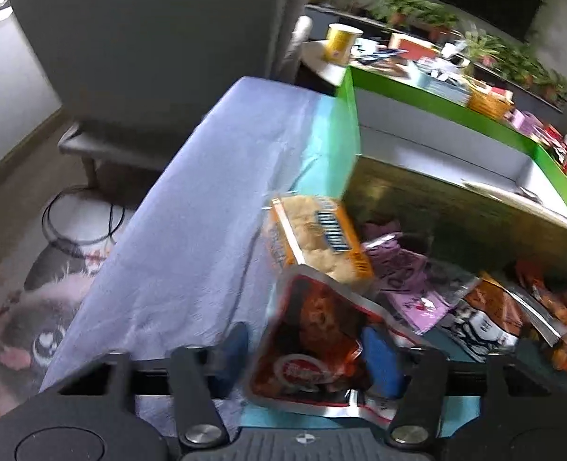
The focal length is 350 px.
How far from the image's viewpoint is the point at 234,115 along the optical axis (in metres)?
0.345

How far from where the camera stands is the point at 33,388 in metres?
0.537

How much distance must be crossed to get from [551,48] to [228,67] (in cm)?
285.9

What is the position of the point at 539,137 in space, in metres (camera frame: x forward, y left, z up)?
(0.894, -0.816, 0.313)

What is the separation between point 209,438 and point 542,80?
2.987 meters

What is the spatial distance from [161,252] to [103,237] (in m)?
0.749

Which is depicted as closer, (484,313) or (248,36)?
(484,313)

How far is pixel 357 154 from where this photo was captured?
19.9 centimetres

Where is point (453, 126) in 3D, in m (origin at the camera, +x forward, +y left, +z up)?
(0.370, -0.198, 0.125)

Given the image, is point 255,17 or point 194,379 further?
point 255,17

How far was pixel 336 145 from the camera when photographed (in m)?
0.286

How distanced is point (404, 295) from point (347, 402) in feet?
0.266

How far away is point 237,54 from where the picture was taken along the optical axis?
0.561 m

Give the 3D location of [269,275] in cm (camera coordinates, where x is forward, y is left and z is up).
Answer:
(20.7, 0.9, -2.7)

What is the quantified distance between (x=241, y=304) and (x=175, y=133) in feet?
2.361

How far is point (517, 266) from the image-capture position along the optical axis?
234 millimetres

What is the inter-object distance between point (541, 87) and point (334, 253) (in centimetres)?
294.4

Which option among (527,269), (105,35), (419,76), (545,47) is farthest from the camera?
(545,47)

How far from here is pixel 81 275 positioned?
0.750 m

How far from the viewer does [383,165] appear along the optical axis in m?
0.199

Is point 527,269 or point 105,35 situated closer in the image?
point 527,269

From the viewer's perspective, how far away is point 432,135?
0.381 m

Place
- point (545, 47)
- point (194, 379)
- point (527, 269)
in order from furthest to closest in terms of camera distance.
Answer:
1. point (545, 47)
2. point (527, 269)
3. point (194, 379)
